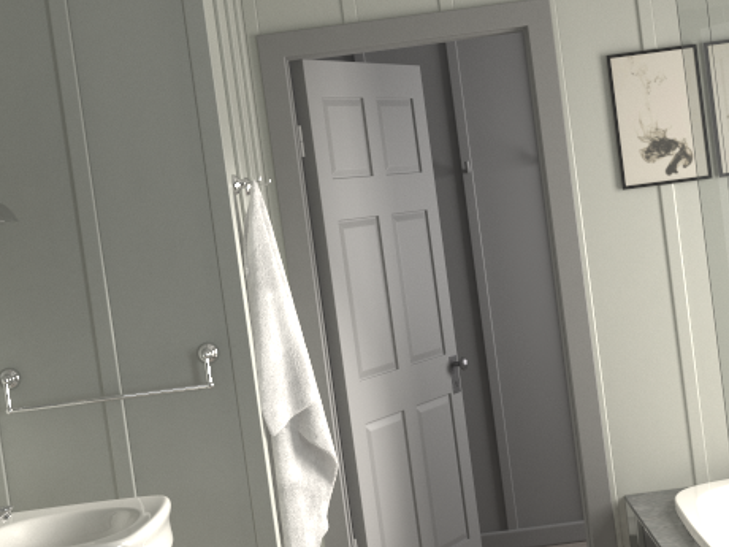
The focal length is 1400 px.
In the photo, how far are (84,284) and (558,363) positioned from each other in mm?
2817

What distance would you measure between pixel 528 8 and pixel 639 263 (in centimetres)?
95

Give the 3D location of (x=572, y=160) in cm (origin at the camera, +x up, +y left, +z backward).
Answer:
(39, -72, -478)

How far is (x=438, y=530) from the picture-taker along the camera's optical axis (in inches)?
210

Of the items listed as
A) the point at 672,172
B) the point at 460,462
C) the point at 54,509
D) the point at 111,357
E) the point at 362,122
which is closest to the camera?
the point at 54,509

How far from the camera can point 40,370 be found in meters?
3.86

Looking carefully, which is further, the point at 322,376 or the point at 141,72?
the point at 322,376

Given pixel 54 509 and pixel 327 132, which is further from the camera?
pixel 327 132

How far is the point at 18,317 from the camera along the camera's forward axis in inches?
152

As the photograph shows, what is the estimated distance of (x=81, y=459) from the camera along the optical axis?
386 cm

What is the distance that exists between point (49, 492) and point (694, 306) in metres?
2.26

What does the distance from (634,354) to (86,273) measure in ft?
6.44

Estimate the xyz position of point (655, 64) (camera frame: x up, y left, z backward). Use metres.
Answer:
(0.71, -0.99, -4.75)

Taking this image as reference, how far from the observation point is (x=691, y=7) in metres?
2.94

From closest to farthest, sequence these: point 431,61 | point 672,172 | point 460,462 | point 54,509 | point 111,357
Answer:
1. point 54,509
2. point 111,357
3. point 672,172
4. point 460,462
5. point 431,61

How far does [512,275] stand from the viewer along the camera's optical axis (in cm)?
612

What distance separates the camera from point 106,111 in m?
3.82

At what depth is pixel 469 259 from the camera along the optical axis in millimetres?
6123

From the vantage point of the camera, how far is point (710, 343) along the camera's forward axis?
4792mm

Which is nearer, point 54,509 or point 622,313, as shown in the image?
point 54,509

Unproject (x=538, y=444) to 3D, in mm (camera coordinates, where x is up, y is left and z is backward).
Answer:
(-755, -766, -6145)

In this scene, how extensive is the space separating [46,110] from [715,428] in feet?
8.17

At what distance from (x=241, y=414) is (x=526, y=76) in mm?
2771
